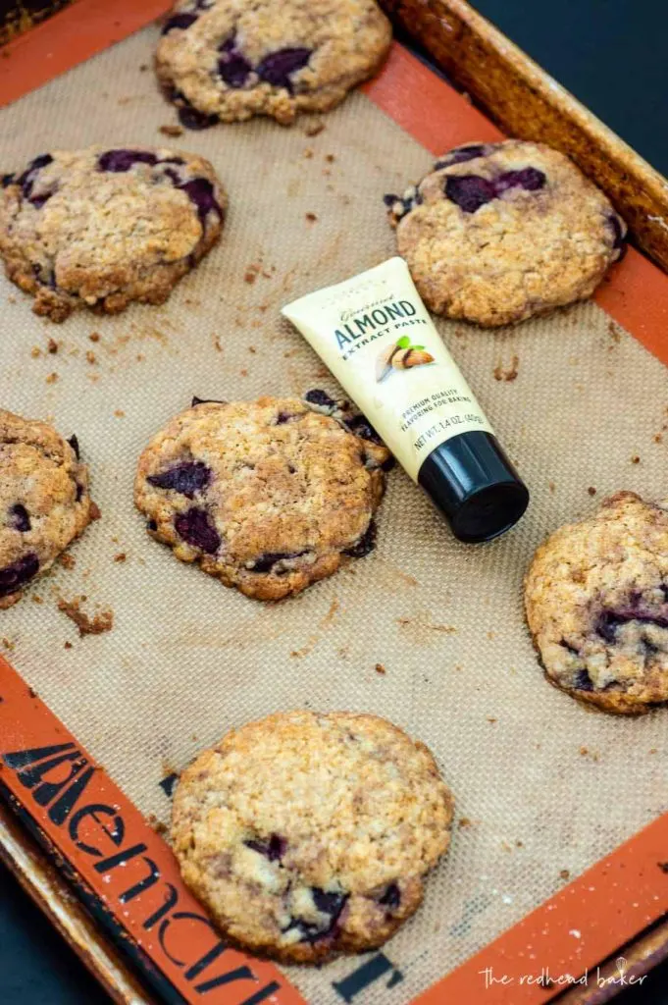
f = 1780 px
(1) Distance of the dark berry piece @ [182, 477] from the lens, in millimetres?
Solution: 572
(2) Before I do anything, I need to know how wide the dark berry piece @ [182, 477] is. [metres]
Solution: 0.012
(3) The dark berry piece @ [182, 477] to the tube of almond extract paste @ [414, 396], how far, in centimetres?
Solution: 7.9
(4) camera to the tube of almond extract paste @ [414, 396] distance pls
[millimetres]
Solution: 563
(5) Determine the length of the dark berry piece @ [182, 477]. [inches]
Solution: 0.8
